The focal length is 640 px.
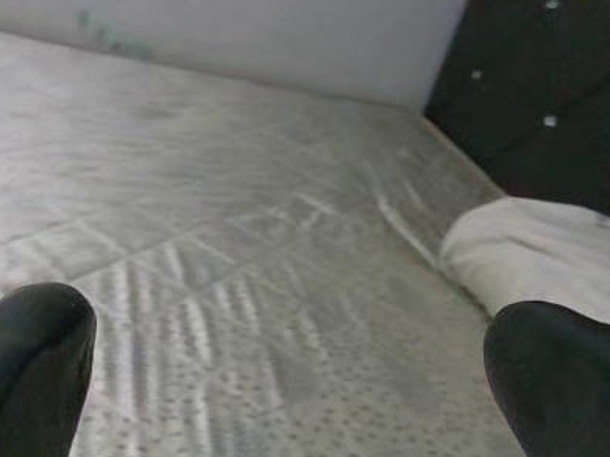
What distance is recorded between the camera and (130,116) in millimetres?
1157

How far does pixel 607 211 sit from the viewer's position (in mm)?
1154

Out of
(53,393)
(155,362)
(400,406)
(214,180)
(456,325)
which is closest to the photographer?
(53,393)

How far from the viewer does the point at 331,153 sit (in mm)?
1289

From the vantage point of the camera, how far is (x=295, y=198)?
1064 millimetres

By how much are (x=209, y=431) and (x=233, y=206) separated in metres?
0.461

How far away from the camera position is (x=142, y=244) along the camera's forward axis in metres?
0.805

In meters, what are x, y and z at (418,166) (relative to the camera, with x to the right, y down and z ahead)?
(0.237, -0.129, 1.372)

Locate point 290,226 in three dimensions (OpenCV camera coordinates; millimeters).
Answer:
(-23, -1, 972)

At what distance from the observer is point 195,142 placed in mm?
1141

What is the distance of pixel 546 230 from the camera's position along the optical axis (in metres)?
0.888

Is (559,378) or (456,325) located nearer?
(559,378)

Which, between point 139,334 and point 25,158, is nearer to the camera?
point 139,334

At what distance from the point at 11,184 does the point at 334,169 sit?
0.604 meters

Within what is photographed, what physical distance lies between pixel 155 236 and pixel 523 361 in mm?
769

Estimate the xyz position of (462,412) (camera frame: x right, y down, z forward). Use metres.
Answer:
(0.177, 0.209, 0.716)

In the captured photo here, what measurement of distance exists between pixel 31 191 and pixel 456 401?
0.609 m

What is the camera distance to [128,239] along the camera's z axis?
803 millimetres

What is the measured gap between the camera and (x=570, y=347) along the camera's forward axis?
8.6 cm

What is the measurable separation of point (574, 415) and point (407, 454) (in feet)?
1.923

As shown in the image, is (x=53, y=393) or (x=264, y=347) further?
(x=264, y=347)

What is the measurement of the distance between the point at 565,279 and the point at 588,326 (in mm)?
761

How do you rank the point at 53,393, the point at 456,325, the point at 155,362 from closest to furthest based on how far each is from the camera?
the point at 53,393 → the point at 155,362 → the point at 456,325
